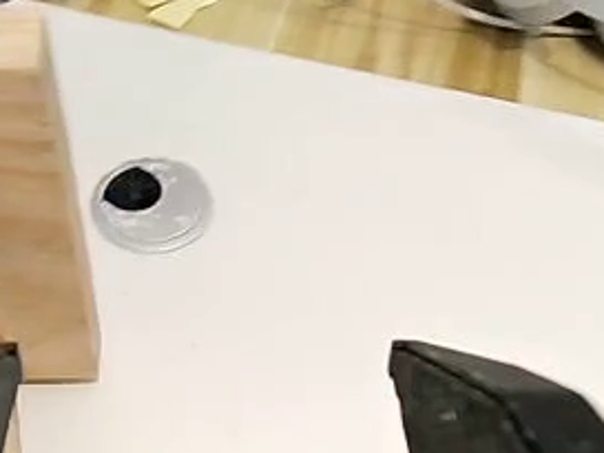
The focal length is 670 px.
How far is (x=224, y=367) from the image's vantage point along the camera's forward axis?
26.7cm

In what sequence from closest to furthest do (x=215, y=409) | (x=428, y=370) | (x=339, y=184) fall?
1. (x=428, y=370)
2. (x=215, y=409)
3. (x=339, y=184)

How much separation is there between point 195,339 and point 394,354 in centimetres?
18.1

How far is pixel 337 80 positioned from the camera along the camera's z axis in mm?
377

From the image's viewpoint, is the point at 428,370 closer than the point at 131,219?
Yes

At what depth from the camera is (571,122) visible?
38.0 centimetres

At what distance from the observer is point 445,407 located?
85 mm

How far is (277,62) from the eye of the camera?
0.379 meters

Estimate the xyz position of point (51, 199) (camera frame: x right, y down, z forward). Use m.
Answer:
(-0.071, -0.008, 0.186)

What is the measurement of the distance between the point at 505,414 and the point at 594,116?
0.357 meters

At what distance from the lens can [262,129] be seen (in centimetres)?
34.9

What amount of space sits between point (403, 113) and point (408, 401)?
28.4cm

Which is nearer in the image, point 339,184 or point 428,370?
point 428,370

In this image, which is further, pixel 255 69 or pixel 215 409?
pixel 255 69

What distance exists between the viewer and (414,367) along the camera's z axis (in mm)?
95

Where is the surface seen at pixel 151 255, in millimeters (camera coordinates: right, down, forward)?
(-67, 12, 295)

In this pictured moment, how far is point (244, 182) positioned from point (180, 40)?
0.104 meters

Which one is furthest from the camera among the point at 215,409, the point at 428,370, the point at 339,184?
the point at 339,184

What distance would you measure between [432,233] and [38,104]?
0.204 metres

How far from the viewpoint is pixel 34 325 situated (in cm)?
22.4

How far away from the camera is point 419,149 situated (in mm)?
355

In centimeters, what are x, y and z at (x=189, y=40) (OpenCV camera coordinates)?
(-6.3, -10.1, 38.2)
